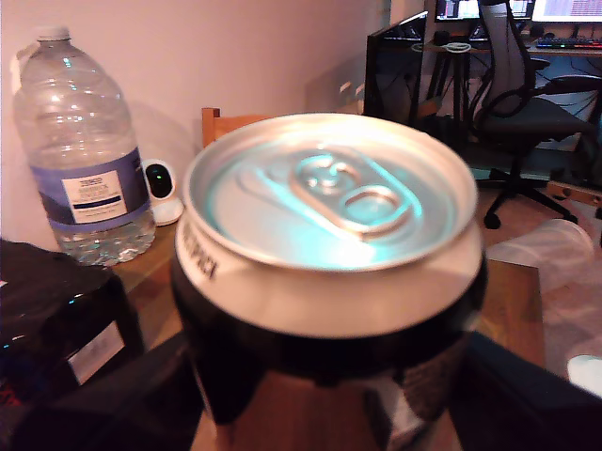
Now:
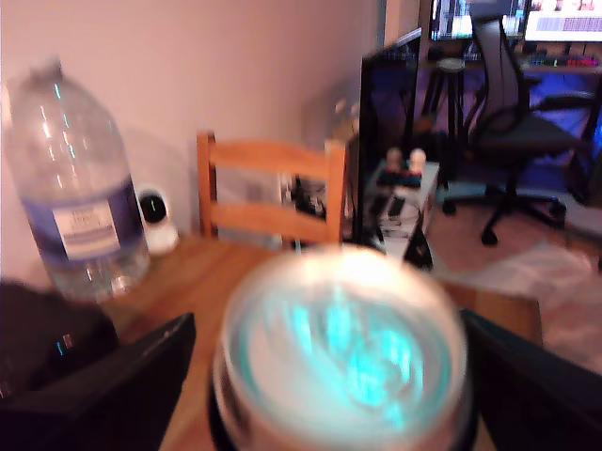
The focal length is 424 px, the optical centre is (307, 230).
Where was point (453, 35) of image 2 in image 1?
[460, 17]
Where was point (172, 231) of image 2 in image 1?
[178, 204]
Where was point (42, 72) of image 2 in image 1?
[51, 42]
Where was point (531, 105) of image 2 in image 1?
[537, 88]
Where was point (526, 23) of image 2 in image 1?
[533, 5]
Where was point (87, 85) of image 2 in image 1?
[93, 59]
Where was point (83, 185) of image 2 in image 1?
[91, 155]
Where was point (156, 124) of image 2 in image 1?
[161, 100]
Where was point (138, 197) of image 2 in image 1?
[145, 171]
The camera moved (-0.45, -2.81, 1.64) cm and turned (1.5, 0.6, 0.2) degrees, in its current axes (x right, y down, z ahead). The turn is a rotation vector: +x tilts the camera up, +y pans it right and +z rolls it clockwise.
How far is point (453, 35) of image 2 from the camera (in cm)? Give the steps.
Same point in image 1: (460, 17)
Lens distortion: small
Without the rotation = (460, 17) rotated by (-1.5, -0.6, -0.2) degrees = (452, 31)
Disparity in y = 31 - 35 = -4 px, too small to triangulate
Estimated depth ≈ 267.1 cm
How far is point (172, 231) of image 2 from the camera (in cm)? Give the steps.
Same point in image 1: (178, 204)
Lens distortion: small
Without the rotation = (178, 204) rotated by (-1.5, -0.6, -0.2) degrees = (173, 216)
Disparity in y = 216 - 231 = -15 px
Pixels from centre = 216 - 230 = -14 px
Depth = (focal length * move down - pixels from centre * move ahead) / disparity = (424 * (-2.81) - (-14) * 1.64) / (-15) = (-1191.44 - (-22.96)) / (-15) = -1168.48 / (-15) = 77.9 cm
